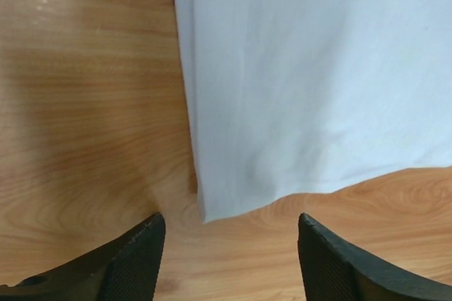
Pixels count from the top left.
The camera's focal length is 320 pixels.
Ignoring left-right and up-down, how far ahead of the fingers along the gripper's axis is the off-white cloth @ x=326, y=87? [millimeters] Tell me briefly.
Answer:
Something like 43 millimetres.
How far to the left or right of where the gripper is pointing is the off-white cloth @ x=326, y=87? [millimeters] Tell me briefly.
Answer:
43 millimetres right.
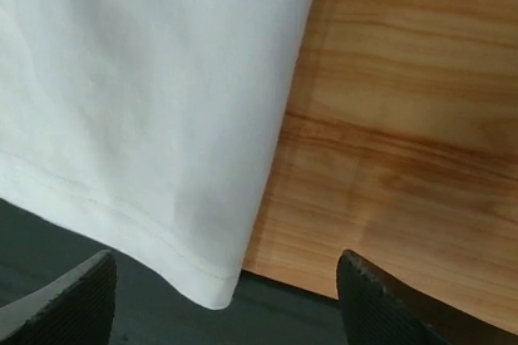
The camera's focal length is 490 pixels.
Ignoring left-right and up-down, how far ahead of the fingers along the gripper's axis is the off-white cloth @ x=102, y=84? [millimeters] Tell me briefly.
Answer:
Something like 49 millimetres.
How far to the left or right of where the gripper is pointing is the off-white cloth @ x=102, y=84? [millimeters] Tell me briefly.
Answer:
41 millimetres left.
